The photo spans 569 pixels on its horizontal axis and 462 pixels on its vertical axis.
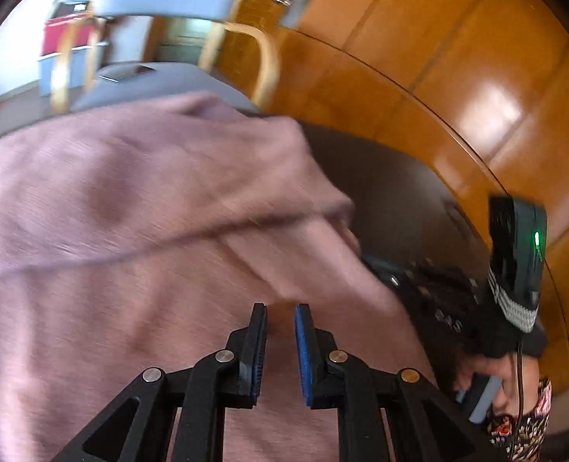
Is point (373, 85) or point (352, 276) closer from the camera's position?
point (352, 276)

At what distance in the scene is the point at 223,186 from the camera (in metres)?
0.165

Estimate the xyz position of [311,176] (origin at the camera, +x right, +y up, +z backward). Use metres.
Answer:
(0.025, 0.050, -0.212)

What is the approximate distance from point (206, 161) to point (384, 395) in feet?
0.607

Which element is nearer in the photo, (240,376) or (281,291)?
(240,376)

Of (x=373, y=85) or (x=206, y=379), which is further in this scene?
(x=373, y=85)

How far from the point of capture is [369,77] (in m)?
0.780

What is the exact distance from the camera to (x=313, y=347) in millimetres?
82

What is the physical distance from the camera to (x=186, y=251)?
0.131 m

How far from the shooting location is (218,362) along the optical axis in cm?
7.0

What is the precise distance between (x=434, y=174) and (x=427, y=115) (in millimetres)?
240

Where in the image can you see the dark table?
(401, 193)

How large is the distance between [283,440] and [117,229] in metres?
0.146

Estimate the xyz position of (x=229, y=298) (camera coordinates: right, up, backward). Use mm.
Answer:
(-30, -36, -122)

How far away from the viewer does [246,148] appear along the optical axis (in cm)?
20.4

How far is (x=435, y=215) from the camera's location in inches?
16.12

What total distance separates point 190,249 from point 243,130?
0.142 meters

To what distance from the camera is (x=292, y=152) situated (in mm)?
221
